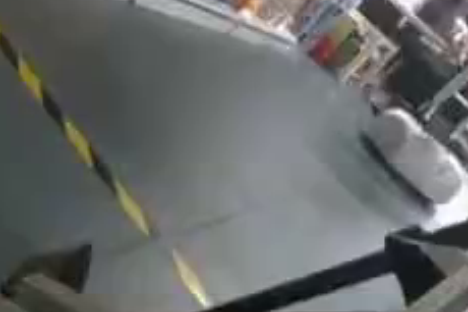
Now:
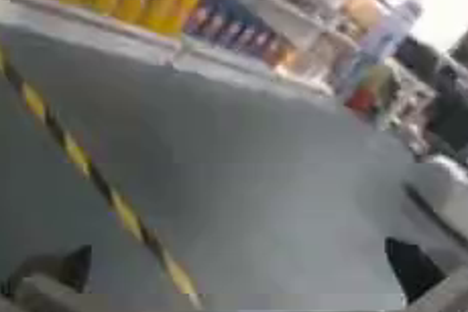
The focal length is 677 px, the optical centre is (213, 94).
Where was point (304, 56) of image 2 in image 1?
[269, 2]
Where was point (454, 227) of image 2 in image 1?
[407, 178]
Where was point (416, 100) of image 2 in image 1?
[378, 55]
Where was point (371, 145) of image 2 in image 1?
[331, 96]
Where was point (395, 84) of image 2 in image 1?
[359, 37]
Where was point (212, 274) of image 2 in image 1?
[164, 206]
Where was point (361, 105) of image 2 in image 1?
[323, 55]
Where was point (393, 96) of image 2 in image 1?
[356, 49]
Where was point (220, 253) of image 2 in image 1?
[172, 186]
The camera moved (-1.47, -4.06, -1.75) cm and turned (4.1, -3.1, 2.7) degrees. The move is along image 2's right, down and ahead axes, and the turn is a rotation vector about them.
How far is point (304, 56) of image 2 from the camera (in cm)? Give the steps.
Match in image 1: (269, 2)
Lens distortion: small
Without the rotation = (269, 2) rotated by (-4.1, 3.1, -2.7) degrees = (302, 47)
Disparity in y = 47 - 56 = -9 px, too small to triangulate
Estimated depth ≈ 377.9 cm
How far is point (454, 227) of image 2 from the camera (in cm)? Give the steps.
Match in image 1: (407, 178)
Lens distortion: small
Without the rotation = (407, 178) rotated by (-4.1, 3.1, -2.7) degrees = (455, 219)
Disparity in y = 219 - 227 = -8 px, too small to triangulate
Estimated depth ≈ 361.6 cm
